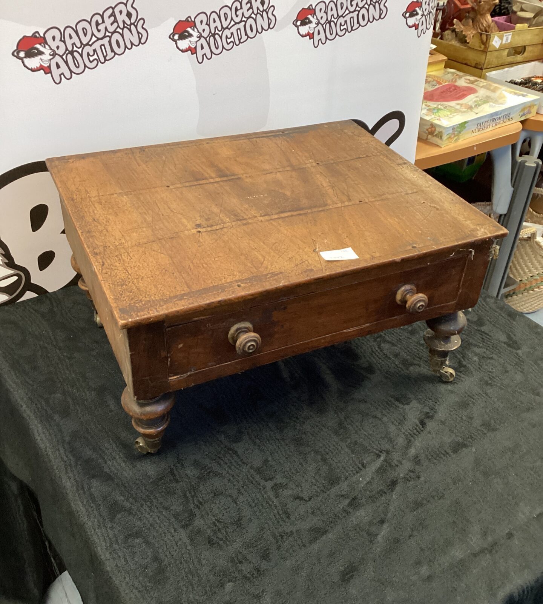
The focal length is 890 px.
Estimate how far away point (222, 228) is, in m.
1.325
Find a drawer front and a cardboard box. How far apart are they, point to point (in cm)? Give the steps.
Drawer front: pixel (310, 319), depth ≈ 130.9 cm
Cardboard box: pixel (468, 107), depth ≈ 200.6 cm
Difference in the image plane ≈ 60.6 cm
Depth difference = 200.6 - 130.9 = 69.7 cm
Distance = √(difference in the image plane² + depth difference²) = √(60.6² + 69.7²) = 92.4 cm
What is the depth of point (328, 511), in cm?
132.0
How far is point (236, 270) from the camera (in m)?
1.250
